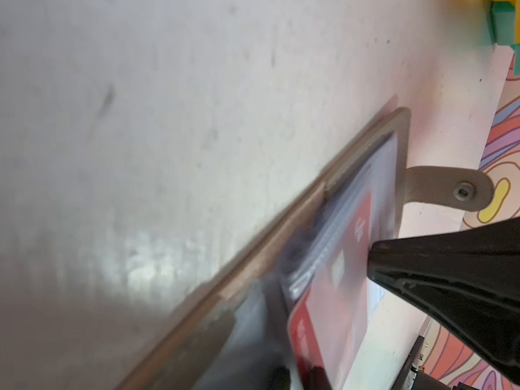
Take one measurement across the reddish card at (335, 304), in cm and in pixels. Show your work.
Physical size ≈ 5.7 cm
Endpoints: (303, 382), (369, 227)
Size in pixels = √((369 − 303)² + (382 − 227)²) = 168 px
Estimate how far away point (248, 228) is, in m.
0.068
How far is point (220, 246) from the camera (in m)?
0.063
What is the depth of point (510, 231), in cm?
10.4
